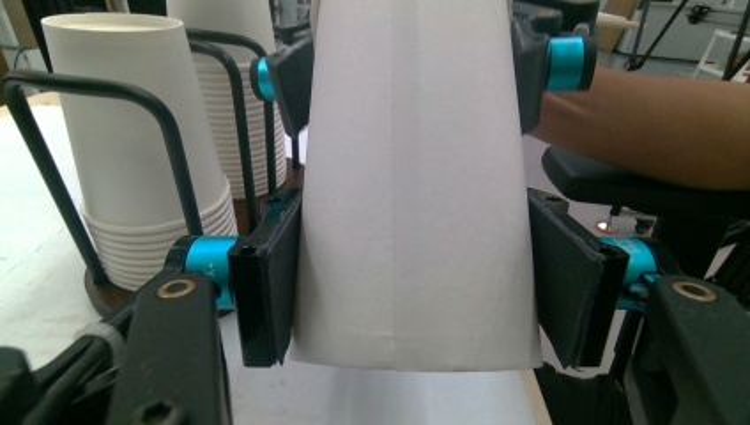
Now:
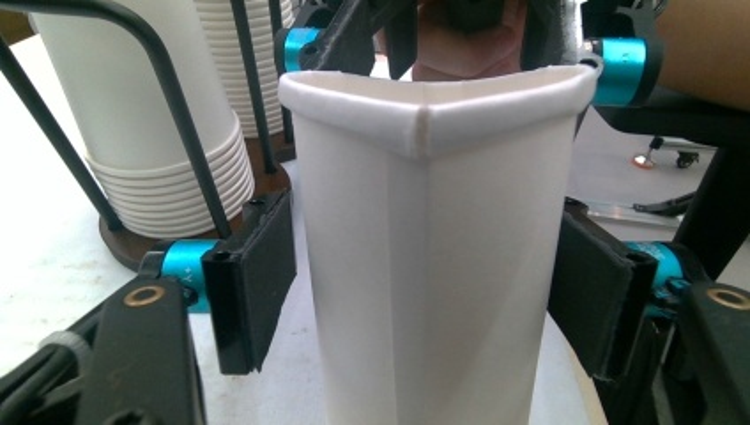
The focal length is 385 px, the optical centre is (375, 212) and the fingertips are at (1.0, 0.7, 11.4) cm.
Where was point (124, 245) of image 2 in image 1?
[108, 298]
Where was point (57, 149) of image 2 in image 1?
[58, 205]
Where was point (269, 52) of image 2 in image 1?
[260, 124]
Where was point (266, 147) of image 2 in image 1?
[251, 208]
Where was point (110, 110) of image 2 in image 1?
[115, 173]
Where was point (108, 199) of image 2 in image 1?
[98, 253]
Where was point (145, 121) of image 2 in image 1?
[146, 183]
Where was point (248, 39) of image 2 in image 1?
[243, 114]
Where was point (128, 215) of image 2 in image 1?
[115, 269]
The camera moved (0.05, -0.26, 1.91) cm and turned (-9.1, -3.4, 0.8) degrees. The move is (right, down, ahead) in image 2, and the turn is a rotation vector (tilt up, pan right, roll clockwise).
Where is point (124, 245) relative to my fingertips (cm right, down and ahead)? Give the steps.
Same point in image 1: (108, 298)
Lens distortion: small
Without the rotation = (108, 298) rotated by (9.1, 3.4, -0.8) degrees = (147, 237)
Disparity in x = 147 - 124 = 23 px
Pixels from centre = 147 - 375 = -228 px
Depth = (focal length * move right - pixels from centre * move ahead) / disparity = (385 * 0.05 - (-228) * 1.91) / 23 = (19.25 - (-435.48)) / 23 = 454.73 / 23 = 19.8 cm
Right of the camera = (x - centre x) * depth / focal length = (124 - 375) * 19.8 / 385 = -12.9 cm
Down from the camera = (y - centre y) * depth / focal length = (245 - 212) * 19.8 / 385 = 1.7 cm
Offset = (right, down, depth) - fingertips = (-12.9, 1.7, 19.8) - (1.0, 0.7, 11.4) = (-13.9, 1.0, 8.4) cm
If I closed now, would that point be between the fingertips? no
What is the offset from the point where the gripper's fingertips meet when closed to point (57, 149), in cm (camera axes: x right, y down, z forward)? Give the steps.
Same point in image 1: (58, 205)
Lens distortion: small
Without the rotation = (58, 205) rotated by (9.1, 3.4, -0.8) degrees = (90, 149)
Disparity in x = 90 - 57 = 33 px
Pixels from centre = 90 - 375 = -285 px
Depth = (focal length * move right - pixels from centre * move ahead) / disparity = (385 * 0.05 - (-285) * 1.91) / 33 = (19.25 - (-544.35)) / 33 = 563.6 / 33 = 17.1 cm
Right of the camera ≈ -14.3 cm
Down from the camera ≈ -2.8 cm
Offset = (right, down, depth) - fingertips = (-14.3, -2.8, 17.1) - (1.0, 0.7, 11.4) = (-15.3, -3.5, 5.7) cm
If I closed now, would that point be between the fingertips? no
